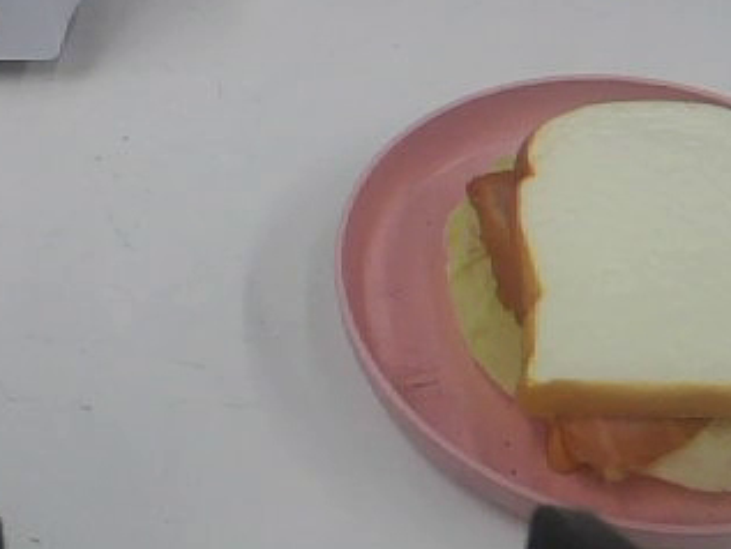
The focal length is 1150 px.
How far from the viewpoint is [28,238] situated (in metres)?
0.469

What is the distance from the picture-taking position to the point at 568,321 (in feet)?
1.244

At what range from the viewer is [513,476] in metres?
0.392

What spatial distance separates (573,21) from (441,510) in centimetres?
28.1

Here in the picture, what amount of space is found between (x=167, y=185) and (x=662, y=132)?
0.661 feet

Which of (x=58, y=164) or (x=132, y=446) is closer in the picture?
(x=132, y=446)

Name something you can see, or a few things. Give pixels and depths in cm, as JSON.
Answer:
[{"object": "sandwich", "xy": [688, 259], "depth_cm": 39.8}, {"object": "plate", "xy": [411, 328], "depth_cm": 43.1}]

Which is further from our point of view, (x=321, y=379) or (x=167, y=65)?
(x=167, y=65)

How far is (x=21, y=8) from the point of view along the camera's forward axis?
0.496 metres

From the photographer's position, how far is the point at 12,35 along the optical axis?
507 millimetres

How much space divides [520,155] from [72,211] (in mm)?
188

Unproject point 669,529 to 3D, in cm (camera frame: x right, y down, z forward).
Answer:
(9.2, 7.8, 36.1)

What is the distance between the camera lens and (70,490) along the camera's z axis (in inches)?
15.44

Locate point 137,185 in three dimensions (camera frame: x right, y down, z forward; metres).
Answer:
(-0.098, -0.038, 0.490)

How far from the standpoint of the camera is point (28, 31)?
19.89 inches

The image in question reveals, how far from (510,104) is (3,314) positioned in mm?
223

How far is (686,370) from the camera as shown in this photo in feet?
1.209

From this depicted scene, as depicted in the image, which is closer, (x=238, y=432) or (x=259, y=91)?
(x=238, y=432)
